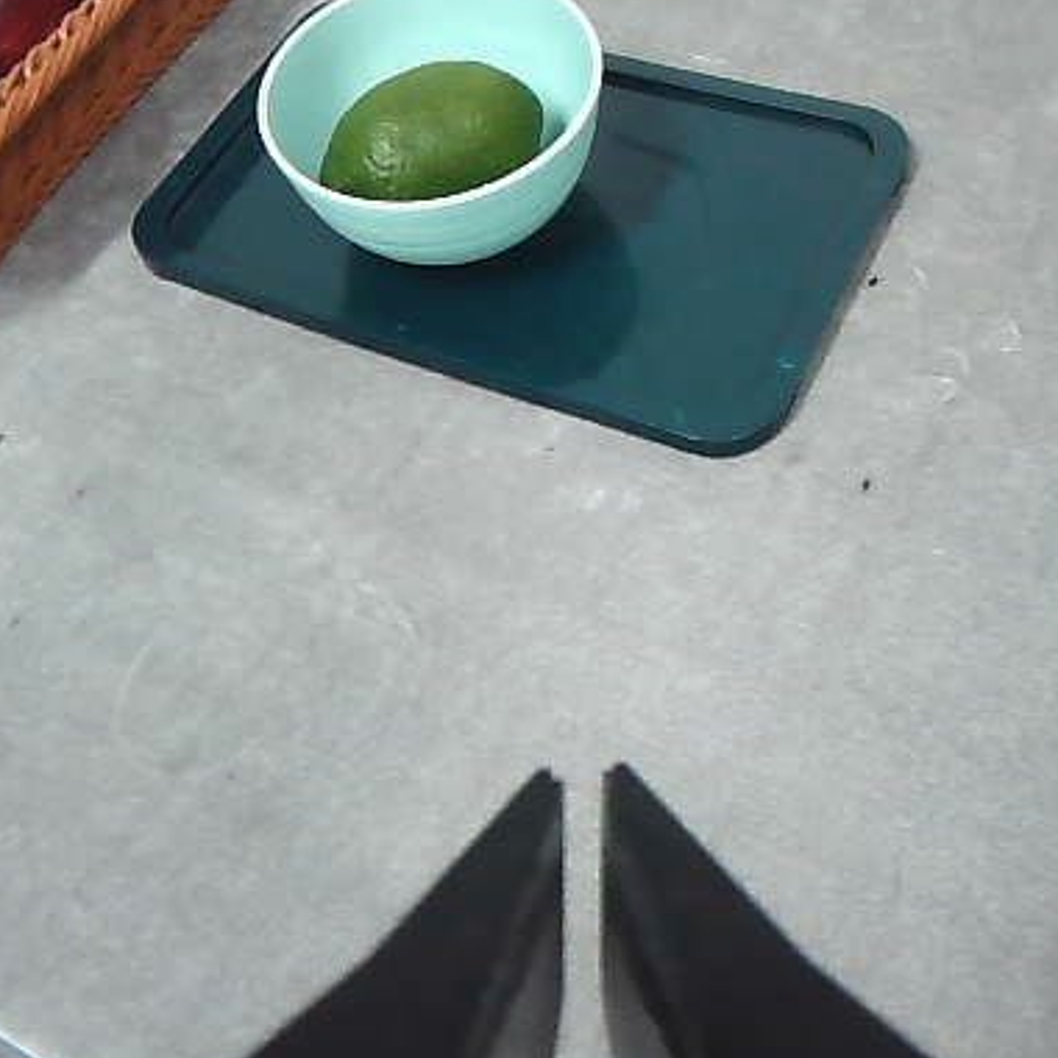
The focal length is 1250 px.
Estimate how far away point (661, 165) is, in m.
0.479
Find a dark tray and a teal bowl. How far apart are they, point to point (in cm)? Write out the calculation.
Dark tray: pixel (736, 260), depth ~ 44.8 cm
Teal bowl: pixel (471, 196), depth ~ 40.1 cm
Gap in the image plane ~ 9.1 cm
Depth gap = 44.8 - 40.1 = 4.7 cm
Distance = sqrt(gap in the image plane**2 + depth gap**2) = sqrt(9.1**2 + 4.7**2) = 10.2 cm
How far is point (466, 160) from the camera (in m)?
0.428
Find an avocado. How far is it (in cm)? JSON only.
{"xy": [435, 132], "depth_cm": 42.7}
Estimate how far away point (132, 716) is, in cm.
38.2
